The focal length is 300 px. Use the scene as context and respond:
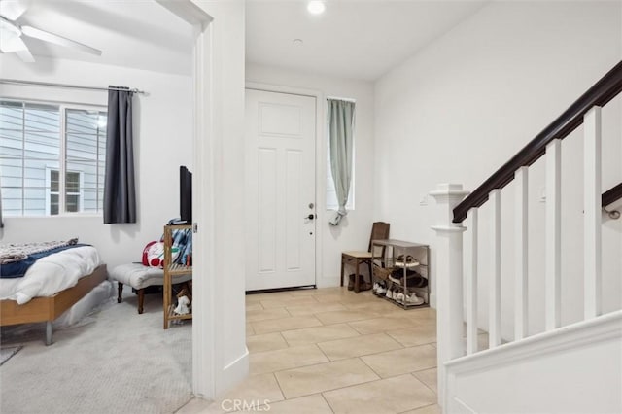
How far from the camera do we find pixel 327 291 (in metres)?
3.78

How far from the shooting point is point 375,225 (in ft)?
13.0

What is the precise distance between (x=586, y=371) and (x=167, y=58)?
423 centimetres

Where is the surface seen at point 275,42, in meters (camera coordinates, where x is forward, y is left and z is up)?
(3.11, 0.36, 1.69)

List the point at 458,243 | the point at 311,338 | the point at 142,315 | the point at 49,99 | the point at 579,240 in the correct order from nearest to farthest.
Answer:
the point at 458,243, the point at 579,240, the point at 311,338, the point at 142,315, the point at 49,99

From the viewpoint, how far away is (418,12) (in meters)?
2.63

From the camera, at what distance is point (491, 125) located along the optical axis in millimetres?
2496

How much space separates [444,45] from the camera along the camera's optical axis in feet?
9.70

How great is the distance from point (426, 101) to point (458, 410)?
9.17 feet

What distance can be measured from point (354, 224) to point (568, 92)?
8.37ft

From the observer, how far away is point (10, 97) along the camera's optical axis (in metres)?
3.42

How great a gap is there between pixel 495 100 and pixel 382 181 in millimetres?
1685

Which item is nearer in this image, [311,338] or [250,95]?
[311,338]

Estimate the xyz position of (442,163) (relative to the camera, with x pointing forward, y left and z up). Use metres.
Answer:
(3.00, -1.31, 0.43)

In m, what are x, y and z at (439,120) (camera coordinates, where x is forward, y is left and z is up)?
(3.03, -1.29, 0.86)

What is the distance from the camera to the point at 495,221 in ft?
4.32

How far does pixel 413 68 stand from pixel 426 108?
536 mm

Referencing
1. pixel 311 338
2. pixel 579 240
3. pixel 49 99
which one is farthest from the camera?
pixel 49 99

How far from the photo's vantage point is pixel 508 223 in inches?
91.4

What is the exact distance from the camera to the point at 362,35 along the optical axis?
3.00 m

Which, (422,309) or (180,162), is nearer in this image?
(422,309)

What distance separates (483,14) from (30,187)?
197 inches

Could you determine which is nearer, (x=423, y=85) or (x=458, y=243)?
(x=458, y=243)
